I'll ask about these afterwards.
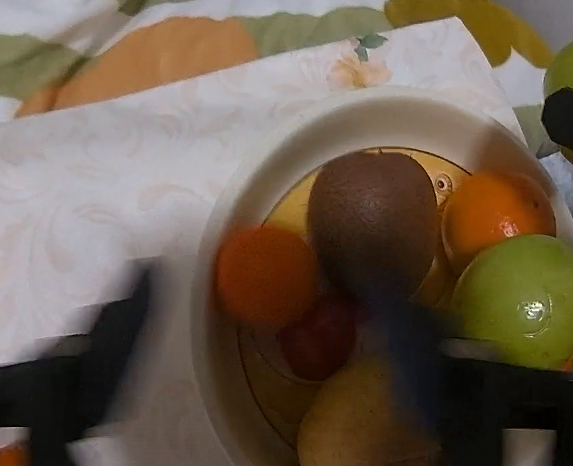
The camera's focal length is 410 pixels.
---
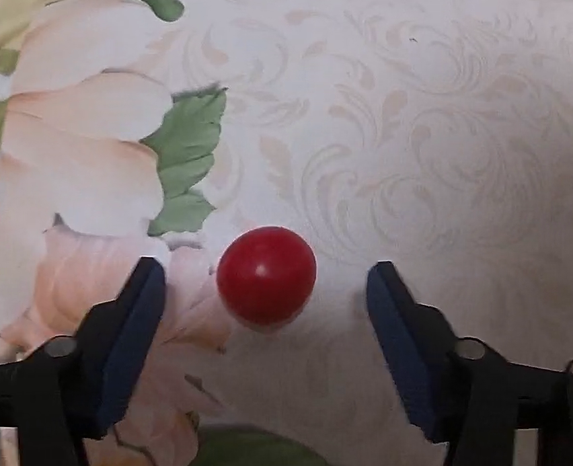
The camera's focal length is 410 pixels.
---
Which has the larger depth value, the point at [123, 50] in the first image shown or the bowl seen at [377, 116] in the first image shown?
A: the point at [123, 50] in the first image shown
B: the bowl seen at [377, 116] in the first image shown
A
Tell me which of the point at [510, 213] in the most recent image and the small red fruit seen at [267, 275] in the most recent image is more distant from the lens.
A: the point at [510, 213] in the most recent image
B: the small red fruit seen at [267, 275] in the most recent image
A
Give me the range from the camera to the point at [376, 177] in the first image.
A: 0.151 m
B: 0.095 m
A
